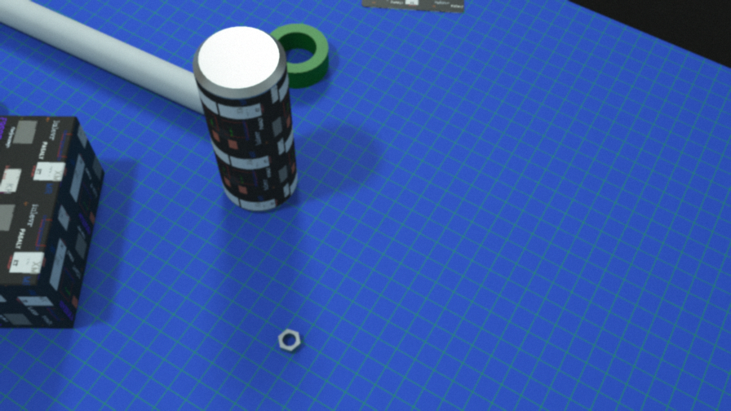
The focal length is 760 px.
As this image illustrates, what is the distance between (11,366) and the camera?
0.471 m

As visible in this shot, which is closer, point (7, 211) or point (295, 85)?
point (7, 211)

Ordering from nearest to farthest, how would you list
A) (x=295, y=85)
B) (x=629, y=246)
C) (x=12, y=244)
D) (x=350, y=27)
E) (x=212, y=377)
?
(x=12, y=244) → (x=212, y=377) → (x=629, y=246) → (x=295, y=85) → (x=350, y=27)

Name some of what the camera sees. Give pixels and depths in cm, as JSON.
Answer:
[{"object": "nut", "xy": [288, 334], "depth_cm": 48.1}, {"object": "can", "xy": [248, 115], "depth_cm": 43.2}]

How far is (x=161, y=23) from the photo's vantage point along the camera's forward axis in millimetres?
617

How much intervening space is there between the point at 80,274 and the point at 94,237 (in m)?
0.032

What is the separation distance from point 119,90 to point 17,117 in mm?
109

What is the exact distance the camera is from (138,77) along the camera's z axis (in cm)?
56.5

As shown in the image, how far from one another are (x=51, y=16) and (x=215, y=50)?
22.8cm

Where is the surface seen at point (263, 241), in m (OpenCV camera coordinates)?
(-0.070, 0.025, 0.519)

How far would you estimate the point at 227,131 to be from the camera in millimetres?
447

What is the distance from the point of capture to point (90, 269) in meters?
0.505

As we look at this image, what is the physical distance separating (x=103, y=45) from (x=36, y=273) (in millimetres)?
214

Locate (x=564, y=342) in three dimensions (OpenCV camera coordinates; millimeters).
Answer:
(128, 89, 488)

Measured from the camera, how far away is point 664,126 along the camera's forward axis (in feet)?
1.895

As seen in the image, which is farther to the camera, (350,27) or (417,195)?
(350,27)

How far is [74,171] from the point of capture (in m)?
0.483

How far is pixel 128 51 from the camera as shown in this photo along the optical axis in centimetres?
56.8
